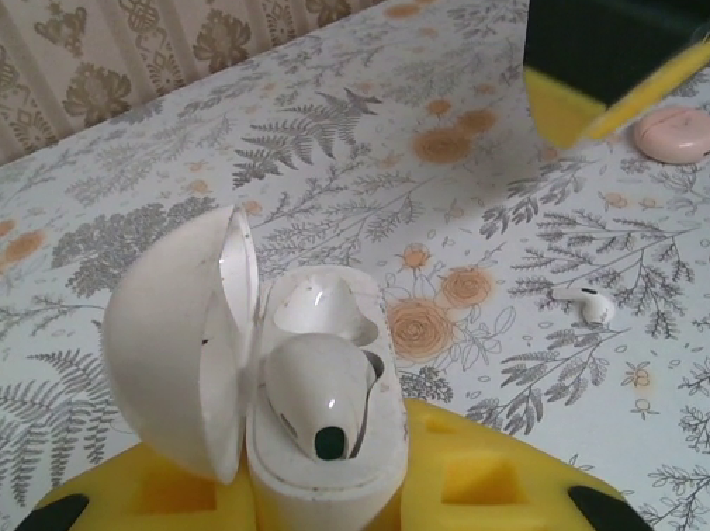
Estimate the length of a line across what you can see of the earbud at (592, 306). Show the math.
Actual span: about 2.8 cm
Edge pixels: (566, 288), (611, 319)
Apparent span = sqrt((611 - 566)^2 + (319 - 288)^2) = 55 px
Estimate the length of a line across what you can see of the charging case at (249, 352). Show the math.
Actual span: about 4.3 cm
Edge pixels: (140, 257), (400, 484)
Apparent span = sqrt((400 - 140)^2 + (484 - 257)^2) = 345 px
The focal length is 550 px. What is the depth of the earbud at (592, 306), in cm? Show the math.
Depth = focal length * actual span / apparent span = 550 * 2.8 / 55 = 28.0 cm
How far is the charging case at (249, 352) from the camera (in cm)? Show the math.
Depth = focal length * actual span / apparent span = 550 * 4.3 / 345 = 6.9 cm
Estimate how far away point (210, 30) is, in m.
0.57
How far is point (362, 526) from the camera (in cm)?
6.2
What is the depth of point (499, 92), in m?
0.47
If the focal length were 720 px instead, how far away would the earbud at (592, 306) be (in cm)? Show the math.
Depth = focal length * actual span / apparent span = 720 * 2.8 / 55 = 36.7 cm
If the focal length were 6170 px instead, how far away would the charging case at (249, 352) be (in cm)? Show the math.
Depth = focal length * actual span / apparent span = 6170 * 4.3 / 345 = 76.9 cm
